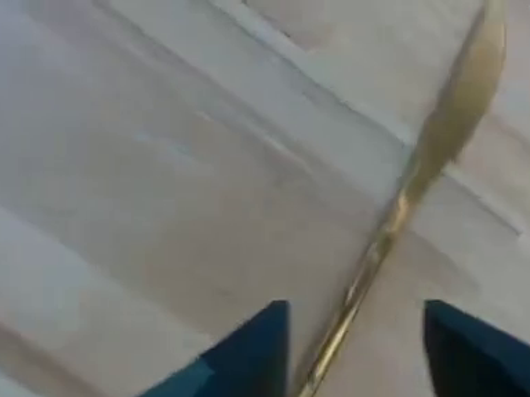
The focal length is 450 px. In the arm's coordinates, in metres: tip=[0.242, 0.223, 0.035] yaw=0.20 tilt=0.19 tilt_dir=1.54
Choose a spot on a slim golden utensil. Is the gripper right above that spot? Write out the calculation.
Slim golden utensil: at (420, 178)
Spot straight below the gripper: (356, 284)
Gap right in the image ≈ 0.021 m
Gap up in the image ≈ 0.034 m
Image right, in the arm's axes = (cos(yaw), sin(yaw)) = (cos(0.20), sin(0.20)) = (0.980, 0.199)
Image up, in the arm's axes = (-sin(yaw), cos(yaw)) = (-0.199, 0.980)
Move = gap right × image right + gap up × image up = 0.021 × (0.980, 0.199) + 0.034 × (-0.199, 0.980) = (0.014, 0.037) m
Goal = tip + move = (0.242, 0.223) + (0.014, 0.037) = (0.256, 0.260) m
Length of the move = √(0.014² + 0.037²) = 0.040 m
Lined up (within 0.02 m)? 0.040 ≥ 0.02, so no
